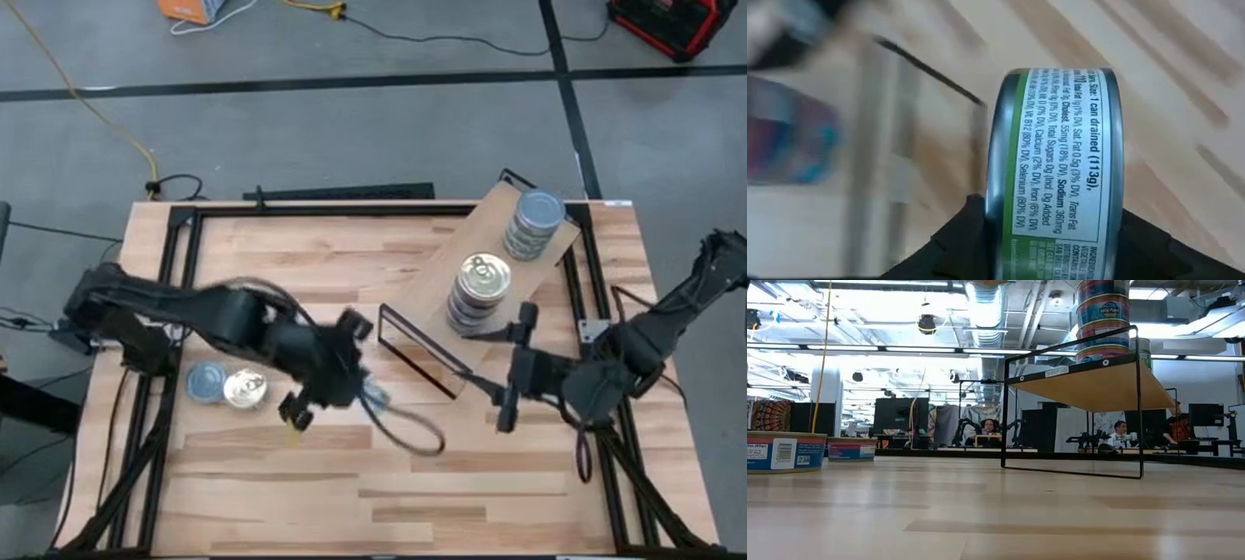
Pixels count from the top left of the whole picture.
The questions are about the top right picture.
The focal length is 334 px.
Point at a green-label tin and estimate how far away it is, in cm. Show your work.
Position in the image: (1055, 182)
Edge pixels: (986, 192), (1122, 192)
Span in the image = 1122 - 986 = 136 px
Real span: about 3.3 cm
Distance from the camera = focal length * real span / span in the image = 334 * 3.3 / 136 = 8.1 cm
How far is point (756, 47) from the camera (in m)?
0.557
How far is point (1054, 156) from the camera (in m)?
0.082
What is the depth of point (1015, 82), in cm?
9.7
